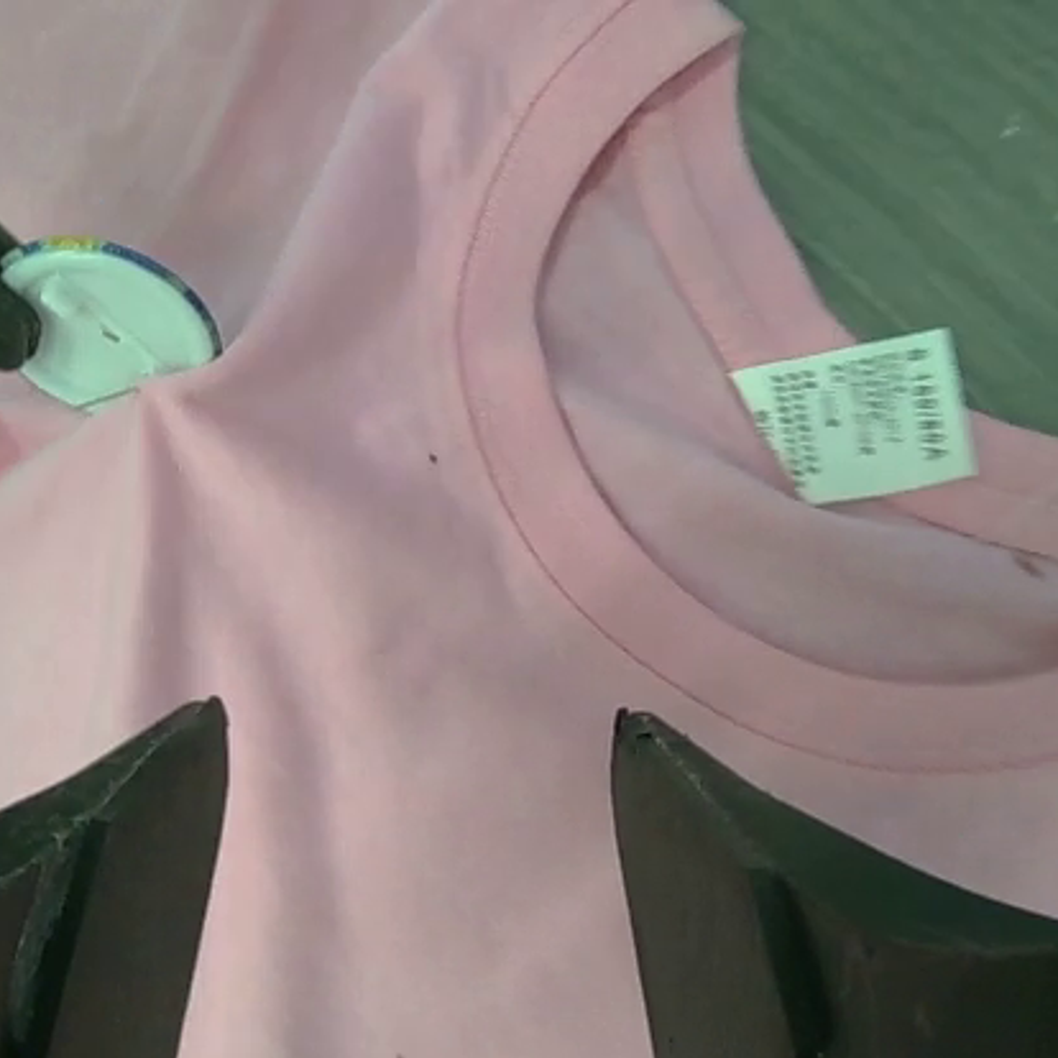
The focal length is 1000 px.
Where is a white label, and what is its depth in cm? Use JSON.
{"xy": [862, 420], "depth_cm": 19.9}
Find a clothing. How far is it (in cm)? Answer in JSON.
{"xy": [463, 512], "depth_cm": 22.3}
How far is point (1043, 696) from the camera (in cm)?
18.4
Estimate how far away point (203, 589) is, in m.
0.230
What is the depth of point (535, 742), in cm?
21.4
